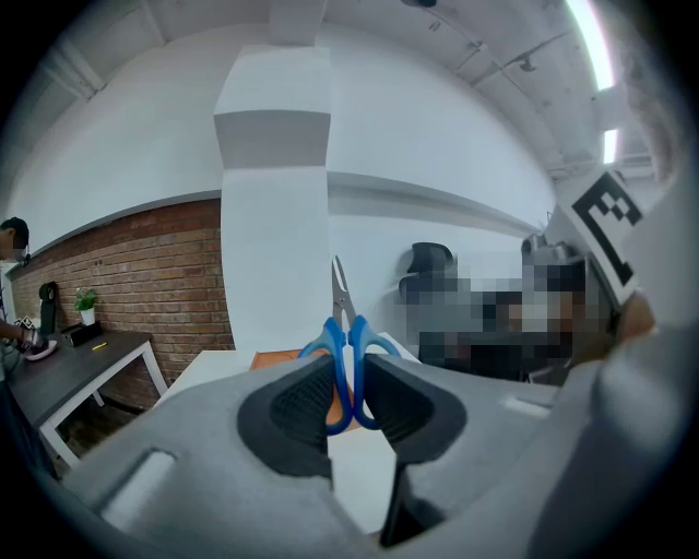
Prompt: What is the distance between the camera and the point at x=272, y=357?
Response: 16.8 inches

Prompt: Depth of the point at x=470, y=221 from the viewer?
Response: 41.6 inches

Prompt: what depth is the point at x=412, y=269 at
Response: 34.0 inches

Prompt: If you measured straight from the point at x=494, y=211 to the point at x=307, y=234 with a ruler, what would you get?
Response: 55.6 inches

